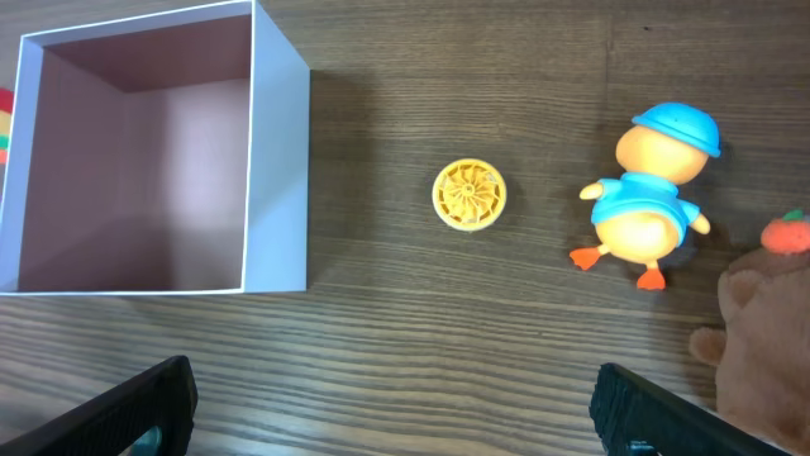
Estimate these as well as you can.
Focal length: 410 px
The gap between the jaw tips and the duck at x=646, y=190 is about 226 mm.
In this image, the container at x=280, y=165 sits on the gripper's left.
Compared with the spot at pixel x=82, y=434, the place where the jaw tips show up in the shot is higher.
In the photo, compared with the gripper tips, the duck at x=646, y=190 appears higher.
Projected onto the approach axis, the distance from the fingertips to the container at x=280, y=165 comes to 210 mm.
